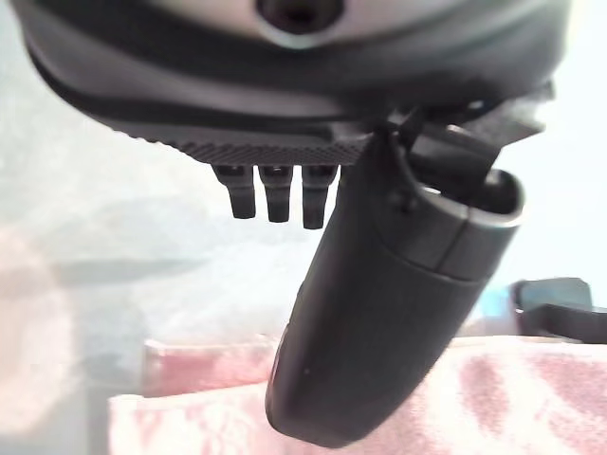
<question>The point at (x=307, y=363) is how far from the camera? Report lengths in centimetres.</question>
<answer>7.6 centimetres</answer>
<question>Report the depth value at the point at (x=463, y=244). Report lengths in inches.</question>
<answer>2.0 inches</answer>
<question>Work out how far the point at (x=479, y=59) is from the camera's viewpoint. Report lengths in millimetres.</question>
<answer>44 millimetres</answer>
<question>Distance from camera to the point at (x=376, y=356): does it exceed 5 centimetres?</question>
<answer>Yes</answer>
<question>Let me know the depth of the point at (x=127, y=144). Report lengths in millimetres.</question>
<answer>257 millimetres</answer>
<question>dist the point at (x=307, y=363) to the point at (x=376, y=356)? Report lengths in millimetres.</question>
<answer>20 millimetres</answer>
